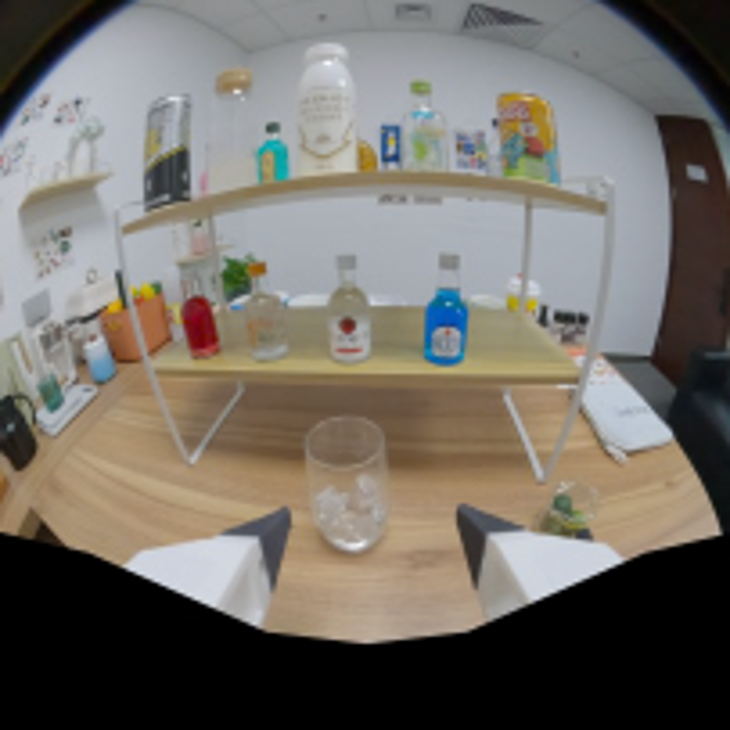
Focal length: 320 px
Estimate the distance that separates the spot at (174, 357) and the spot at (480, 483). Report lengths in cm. It's about 40.0 cm.
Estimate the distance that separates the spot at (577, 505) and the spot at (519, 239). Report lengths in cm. It's about 202.1 cm.
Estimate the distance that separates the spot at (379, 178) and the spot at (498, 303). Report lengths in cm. It's about 56.9 cm.
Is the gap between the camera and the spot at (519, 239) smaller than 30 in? No.
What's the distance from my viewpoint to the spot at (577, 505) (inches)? Maybe 9.8 in.
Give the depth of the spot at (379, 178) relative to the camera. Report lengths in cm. It's 20.1 cm away.
